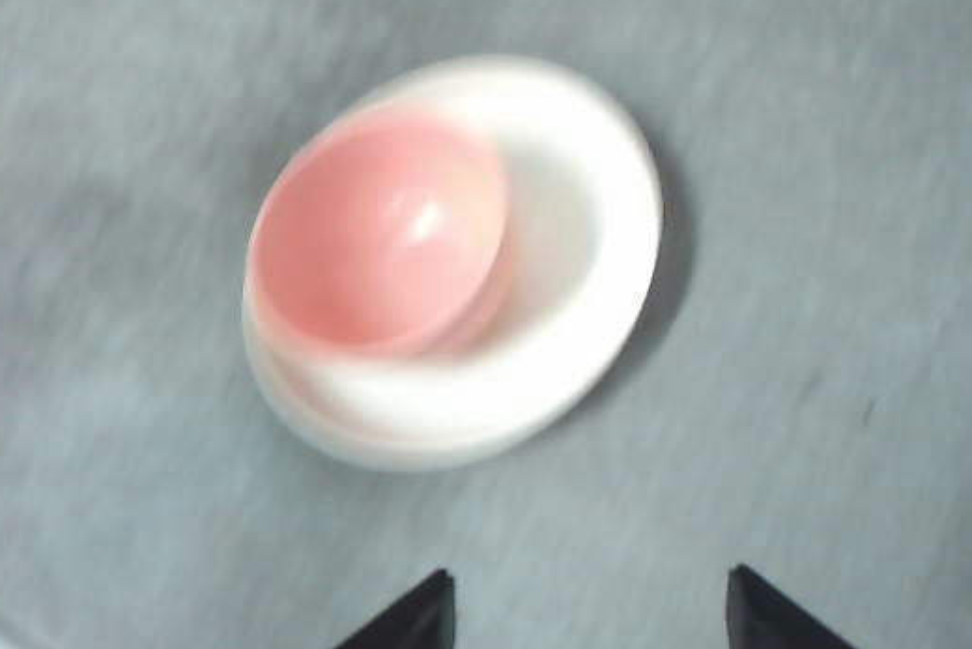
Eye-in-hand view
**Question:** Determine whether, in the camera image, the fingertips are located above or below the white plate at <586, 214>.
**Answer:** below

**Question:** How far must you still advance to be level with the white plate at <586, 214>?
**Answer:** 285 millimetres

